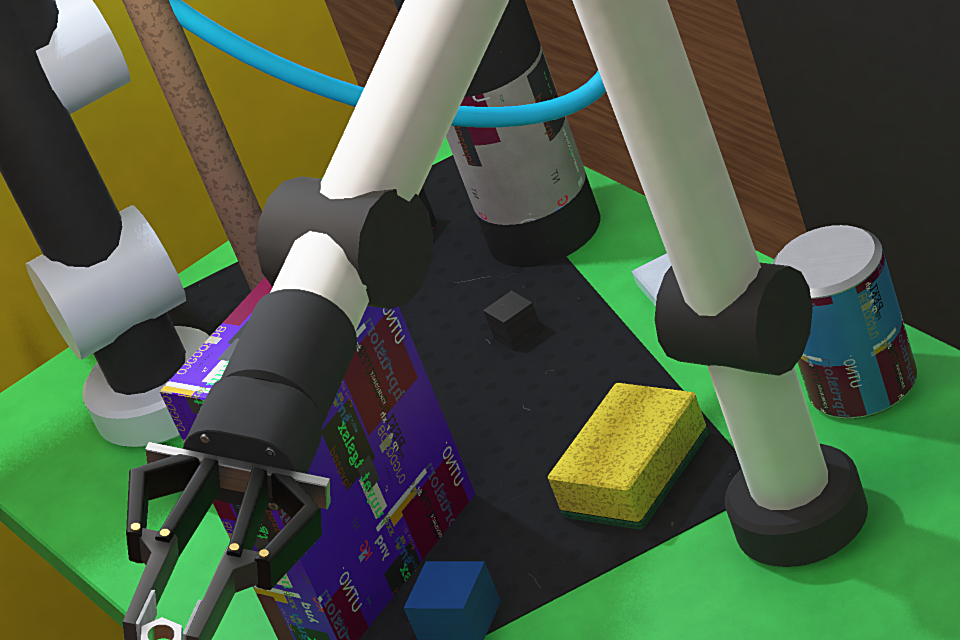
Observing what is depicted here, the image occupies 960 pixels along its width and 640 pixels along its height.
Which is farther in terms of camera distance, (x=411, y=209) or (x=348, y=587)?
(x=348, y=587)

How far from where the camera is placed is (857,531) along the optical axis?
1839 mm

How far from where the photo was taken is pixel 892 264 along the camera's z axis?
8.656ft

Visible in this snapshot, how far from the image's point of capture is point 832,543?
1828mm

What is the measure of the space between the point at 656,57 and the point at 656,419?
0.368 m

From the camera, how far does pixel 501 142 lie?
2126 mm

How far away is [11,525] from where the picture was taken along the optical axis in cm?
216.8

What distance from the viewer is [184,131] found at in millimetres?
1888

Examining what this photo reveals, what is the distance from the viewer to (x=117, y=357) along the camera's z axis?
2.137 m

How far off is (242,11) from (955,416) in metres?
0.857

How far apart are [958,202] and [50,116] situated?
32.32 inches

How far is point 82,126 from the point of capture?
246.2 centimetres

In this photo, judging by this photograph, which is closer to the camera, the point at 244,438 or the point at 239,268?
the point at 244,438

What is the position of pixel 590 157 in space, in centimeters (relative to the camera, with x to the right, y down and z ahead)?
(13.2, -19.5, 353.6)

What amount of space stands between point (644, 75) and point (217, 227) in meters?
0.988

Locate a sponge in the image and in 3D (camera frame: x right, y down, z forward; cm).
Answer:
(628,455), at (9.7, 8.8, 191.7)

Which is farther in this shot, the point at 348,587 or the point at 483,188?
the point at 483,188

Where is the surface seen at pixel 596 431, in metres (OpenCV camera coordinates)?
(0.077, 0.074, 1.947)
